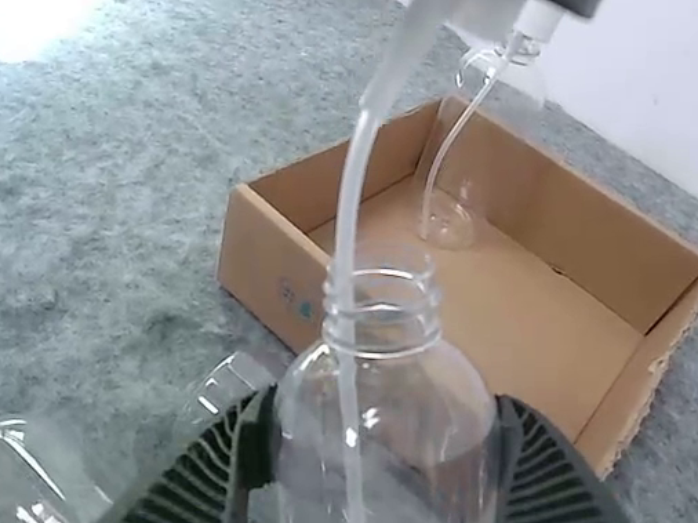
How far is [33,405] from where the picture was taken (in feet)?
0.665

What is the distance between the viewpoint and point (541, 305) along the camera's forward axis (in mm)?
281

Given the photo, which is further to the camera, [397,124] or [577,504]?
[397,124]

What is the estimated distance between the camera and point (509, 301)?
0.278 m

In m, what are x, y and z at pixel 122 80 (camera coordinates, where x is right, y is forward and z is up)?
(-0.113, 0.318, 0.090)

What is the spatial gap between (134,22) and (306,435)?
0.313 m

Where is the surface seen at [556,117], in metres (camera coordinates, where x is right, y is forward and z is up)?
(0.135, 0.403, 0.093)

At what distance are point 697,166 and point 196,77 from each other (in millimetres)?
298

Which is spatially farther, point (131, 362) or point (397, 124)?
point (397, 124)

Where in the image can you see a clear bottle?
[384,502]

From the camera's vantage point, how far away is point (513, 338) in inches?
10.43

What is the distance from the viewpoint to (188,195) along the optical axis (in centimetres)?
27.7

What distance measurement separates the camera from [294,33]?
388 mm

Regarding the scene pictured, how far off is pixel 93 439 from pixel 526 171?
20.8 centimetres

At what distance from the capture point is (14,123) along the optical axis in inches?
11.09

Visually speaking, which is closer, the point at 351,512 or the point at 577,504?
the point at 577,504

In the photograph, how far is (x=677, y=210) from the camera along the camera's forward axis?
363 millimetres

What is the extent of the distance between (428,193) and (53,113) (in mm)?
175
